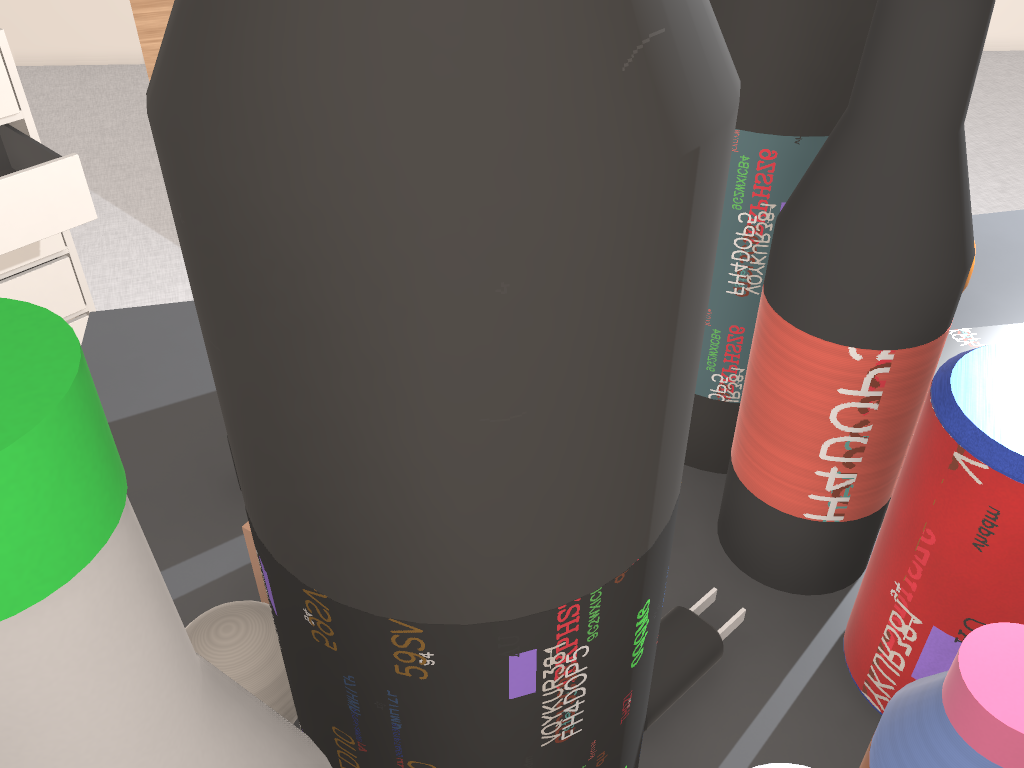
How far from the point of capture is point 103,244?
238.7 cm

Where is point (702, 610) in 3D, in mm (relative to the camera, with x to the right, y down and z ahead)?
(70, 83, 342)

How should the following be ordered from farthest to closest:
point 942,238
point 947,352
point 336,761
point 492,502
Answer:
point 947,352 > point 942,238 > point 336,761 > point 492,502

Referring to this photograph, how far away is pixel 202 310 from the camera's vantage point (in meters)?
0.141

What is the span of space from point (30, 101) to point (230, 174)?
11.627 ft

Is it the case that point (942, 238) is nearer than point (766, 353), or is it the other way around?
point (942, 238)

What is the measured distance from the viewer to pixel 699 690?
1.061 ft

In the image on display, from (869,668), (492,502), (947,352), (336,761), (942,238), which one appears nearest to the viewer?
(492,502)

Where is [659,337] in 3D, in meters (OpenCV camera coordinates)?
(0.021, -0.007, 0.136)

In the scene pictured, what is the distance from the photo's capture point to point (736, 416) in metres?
0.388

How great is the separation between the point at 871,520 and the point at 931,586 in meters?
0.066

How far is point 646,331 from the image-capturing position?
13.2cm

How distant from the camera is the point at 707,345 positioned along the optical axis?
37.2 centimetres

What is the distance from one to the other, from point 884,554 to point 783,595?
0.228ft

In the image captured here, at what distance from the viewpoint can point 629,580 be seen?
168 millimetres

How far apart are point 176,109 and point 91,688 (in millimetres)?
71

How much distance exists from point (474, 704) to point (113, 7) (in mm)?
3702

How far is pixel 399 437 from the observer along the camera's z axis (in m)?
0.131

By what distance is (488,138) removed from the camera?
107 millimetres

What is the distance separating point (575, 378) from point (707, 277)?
31mm

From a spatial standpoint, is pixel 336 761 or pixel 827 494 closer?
pixel 336 761

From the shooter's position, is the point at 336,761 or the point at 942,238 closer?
the point at 336,761

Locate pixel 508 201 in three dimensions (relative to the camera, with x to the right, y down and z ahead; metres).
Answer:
(0.000, -0.021, 0.109)
